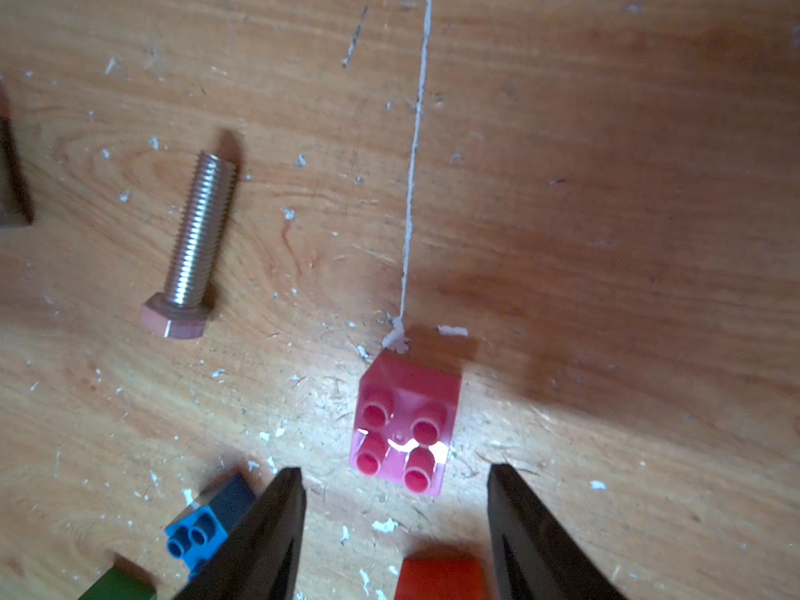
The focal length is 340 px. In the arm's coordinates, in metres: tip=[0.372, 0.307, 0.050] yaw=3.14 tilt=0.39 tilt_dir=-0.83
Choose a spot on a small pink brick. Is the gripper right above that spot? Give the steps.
Small pink brick: pixel (404, 428)
Going straight down, the gripper lands at: (404, 468)
Gap right in the image ~ 0.000 m
Gap up in the image ~ 0.011 m
Image right, in the arm's axes = (cos(yaw), sin(yaw)) = (cos(3.14), sin(3.14)) = (-1.000, 0.002)
Image up, in the arm's axes = (-sin(yaw), cos(yaw)) = (-0.002, -1.000)
Move = gap right * image right + gap up * image up = 0.000 * (-1.000, 0.002) + 0.011 * (-0.002, -1.000) = (0.000, -0.011) m
Target = tip + move = (0.372, 0.307) + (0.000, -0.011) = (0.372, 0.296) m
Distance to move = sqrt(0.000**2 + (-0.011)**2) = 0.011 m
Lined up (within 0.02 m)? 0.011 < 0.02, so yes
